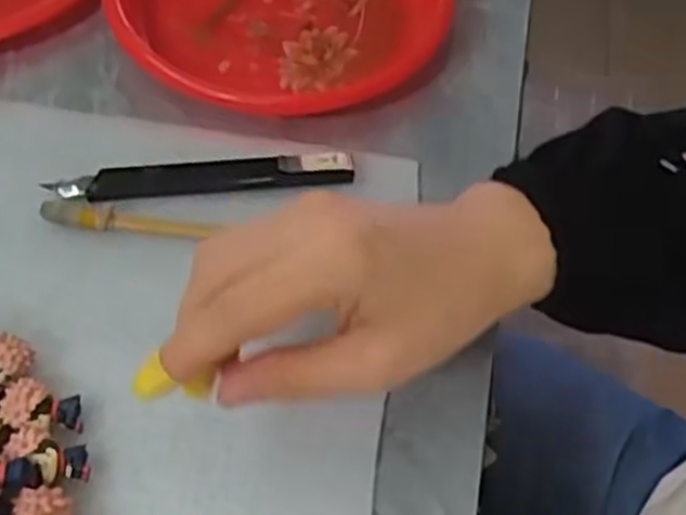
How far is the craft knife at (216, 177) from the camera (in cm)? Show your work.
Opposite edges: (46, 190), (354, 165)
Real size across the line of sight ≈ 14.2 cm
Apparent size = sqrt((354 - 46)^2 + (190 - 165)^2) = 309 px
Focal length ≈ 850 px
Distance = focal length * real size / apparent size = 850 * 14.2 / 309 = 39.1 cm
